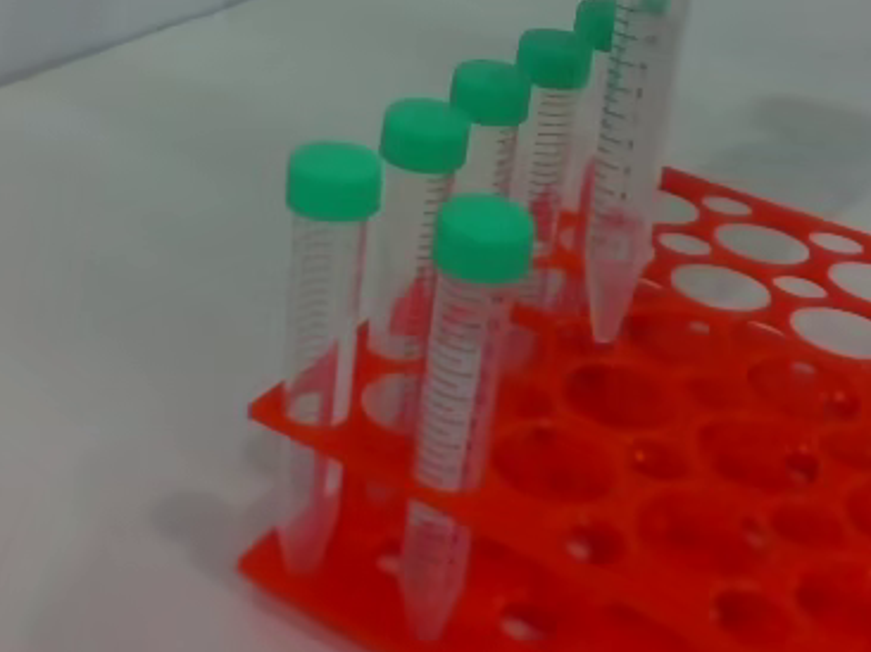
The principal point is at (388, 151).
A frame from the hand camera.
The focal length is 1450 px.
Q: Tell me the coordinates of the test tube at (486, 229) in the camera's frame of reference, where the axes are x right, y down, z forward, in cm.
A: (2.0, 1.6, 29.7)
